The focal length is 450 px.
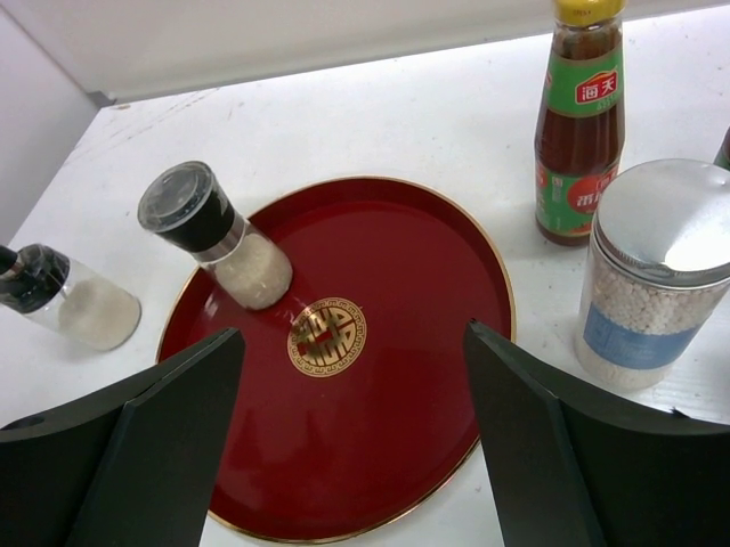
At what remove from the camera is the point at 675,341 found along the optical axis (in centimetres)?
21.6

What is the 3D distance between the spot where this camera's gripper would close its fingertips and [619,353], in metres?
0.173

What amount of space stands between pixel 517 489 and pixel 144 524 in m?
0.077

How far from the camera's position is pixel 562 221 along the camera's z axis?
0.323 meters

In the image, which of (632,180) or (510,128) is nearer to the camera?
(632,180)

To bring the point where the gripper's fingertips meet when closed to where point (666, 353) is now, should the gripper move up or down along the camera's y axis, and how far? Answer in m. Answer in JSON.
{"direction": "down", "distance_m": 0.020}

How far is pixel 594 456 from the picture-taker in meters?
0.064

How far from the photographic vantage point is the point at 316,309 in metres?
0.389

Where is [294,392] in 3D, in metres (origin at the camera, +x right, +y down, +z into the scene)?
(-0.057, 0.091, 0.355)

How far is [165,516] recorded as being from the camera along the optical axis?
9.2 centimetres

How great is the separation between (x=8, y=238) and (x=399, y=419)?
0.693m

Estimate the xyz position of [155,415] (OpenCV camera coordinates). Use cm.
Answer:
(-4.2, 2.7, 8.8)

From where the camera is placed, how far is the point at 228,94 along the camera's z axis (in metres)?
0.625

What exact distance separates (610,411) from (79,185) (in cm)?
73.5

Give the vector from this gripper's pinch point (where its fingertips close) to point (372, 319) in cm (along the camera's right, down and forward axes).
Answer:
(0.9, 1.5, 21.7)

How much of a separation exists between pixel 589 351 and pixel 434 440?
0.116 m

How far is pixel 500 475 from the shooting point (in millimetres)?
111

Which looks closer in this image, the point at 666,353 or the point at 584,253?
the point at 666,353

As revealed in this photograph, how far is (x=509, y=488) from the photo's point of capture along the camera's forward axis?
104mm

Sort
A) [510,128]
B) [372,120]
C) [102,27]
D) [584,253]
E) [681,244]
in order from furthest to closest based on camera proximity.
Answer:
1. [102,27]
2. [372,120]
3. [510,128]
4. [584,253]
5. [681,244]

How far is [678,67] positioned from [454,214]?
0.826ft

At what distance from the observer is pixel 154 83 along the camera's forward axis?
0.727 m

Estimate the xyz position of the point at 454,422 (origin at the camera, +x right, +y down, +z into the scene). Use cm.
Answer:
(6.0, 9.9, 30.5)

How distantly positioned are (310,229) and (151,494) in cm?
36.5

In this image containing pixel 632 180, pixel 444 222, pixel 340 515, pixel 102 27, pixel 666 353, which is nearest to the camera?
pixel 632 180

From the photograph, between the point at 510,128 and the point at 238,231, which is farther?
the point at 510,128

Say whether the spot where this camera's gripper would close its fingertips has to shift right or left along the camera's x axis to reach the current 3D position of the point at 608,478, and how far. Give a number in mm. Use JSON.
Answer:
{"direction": "right", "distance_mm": 38}
